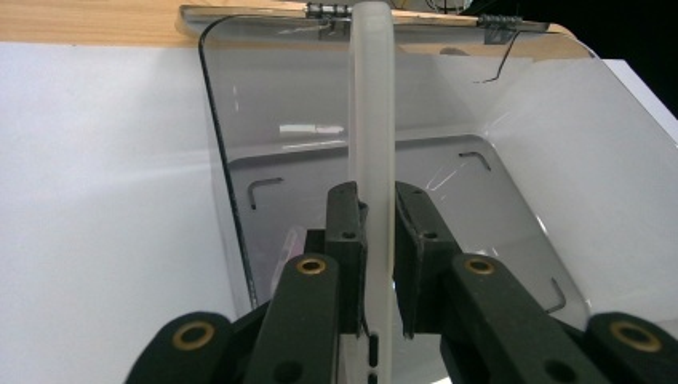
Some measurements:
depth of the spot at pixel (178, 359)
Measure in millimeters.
~53 millimeters
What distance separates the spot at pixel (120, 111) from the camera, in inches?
~8.3 inches
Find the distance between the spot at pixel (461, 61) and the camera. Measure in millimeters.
~211 millimeters
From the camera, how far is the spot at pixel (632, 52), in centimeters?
~101.7 centimeters
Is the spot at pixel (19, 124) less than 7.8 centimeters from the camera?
No
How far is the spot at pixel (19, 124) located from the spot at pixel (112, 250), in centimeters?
~9.4 centimeters
